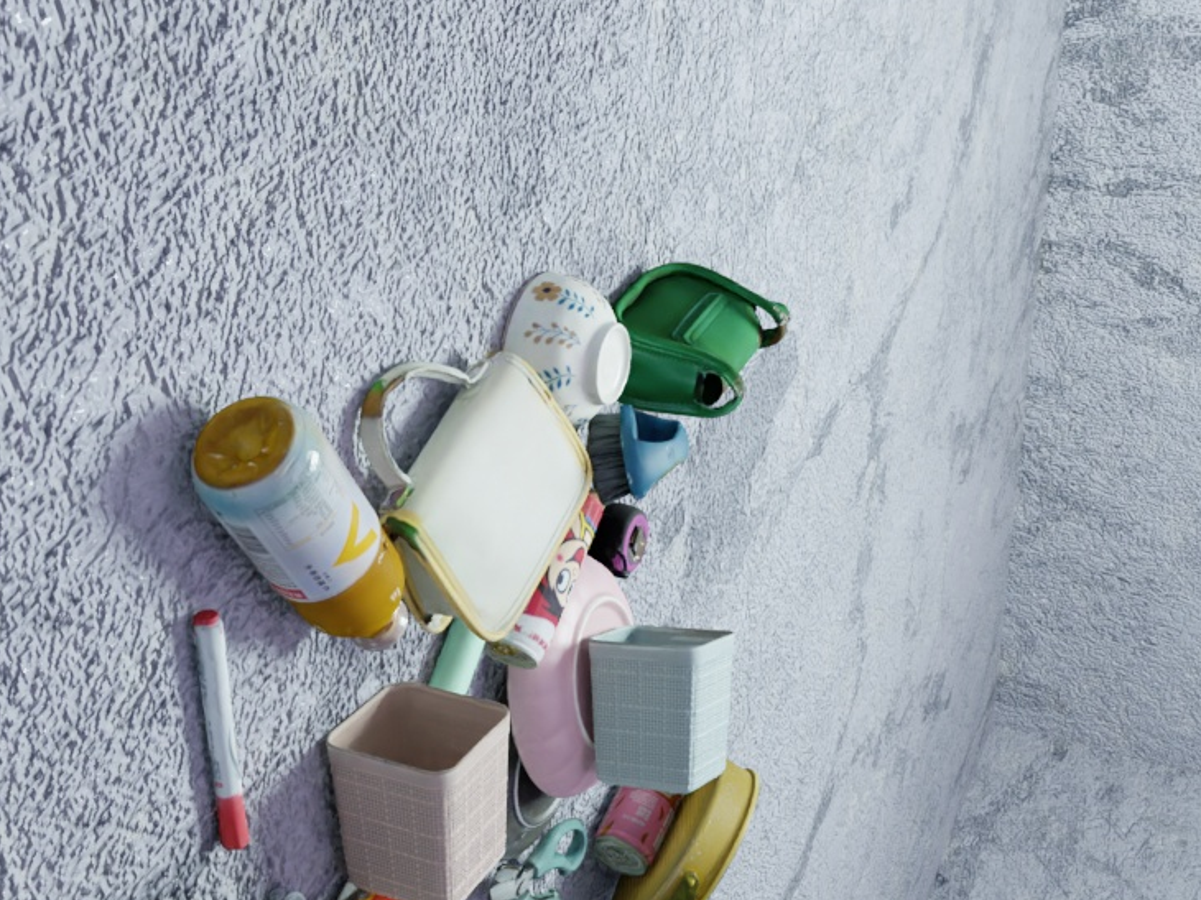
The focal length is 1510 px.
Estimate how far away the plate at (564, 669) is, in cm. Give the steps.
Edge pixels: (593, 558), (544, 794)
True size ~ 18.5 cm
Size in the image = sqrt((593 - 544)**2 + (794 - 558)**2) = 241 px
Distance from the camera = focal length * true size / size in the image = 1510 * 18.5 / 241 = 115.9 cm
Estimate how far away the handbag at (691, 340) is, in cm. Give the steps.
Edge pixels: (615, 314), (789, 314)
True size ~ 13.3 cm
Size in the image = 789 - 615 = 174 px
Distance from the camera = focal length * true size / size in the image = 1510 * 13.3 / 174 = 115.4 cm
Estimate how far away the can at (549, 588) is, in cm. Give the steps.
Edge pixels: (603, 503), (498, 662)
True size ~ 13.5 cm
Size in the image = sqrt((603 - 498)**2 + (662 - 503)**2) = 191 px
Distance from the camera = focal length * true size / size in the image = 1510 * 13.5 / 191 = 106.7 cm
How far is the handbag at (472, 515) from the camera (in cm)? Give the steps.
Edge pixels: (496, 352), (494, 641)
True size ~ 18.1 cm
Size in the image = sqrt((496 - 494)**2 + (641 - 352)**2) = 289 px
Distance from the camera = focal length * true size / size in the image = 1510 * 18.1 / 289 = 94.6 cm
